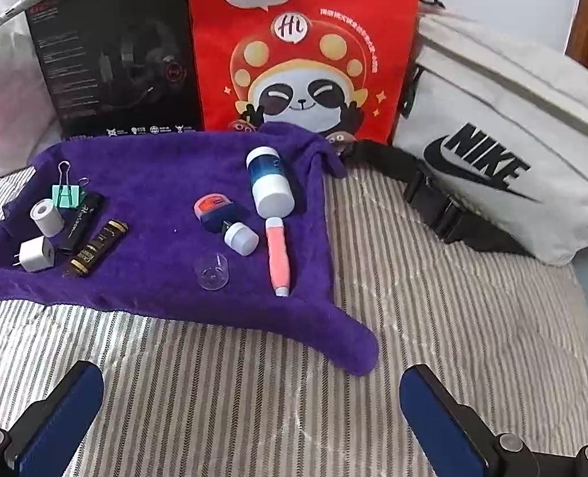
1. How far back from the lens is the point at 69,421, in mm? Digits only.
71
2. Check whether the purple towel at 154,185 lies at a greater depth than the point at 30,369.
yep
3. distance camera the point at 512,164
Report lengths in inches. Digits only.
12.0
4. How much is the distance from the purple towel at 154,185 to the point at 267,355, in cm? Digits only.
22.9
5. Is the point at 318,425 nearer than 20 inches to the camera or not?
yep
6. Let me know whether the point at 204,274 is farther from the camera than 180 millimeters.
yep
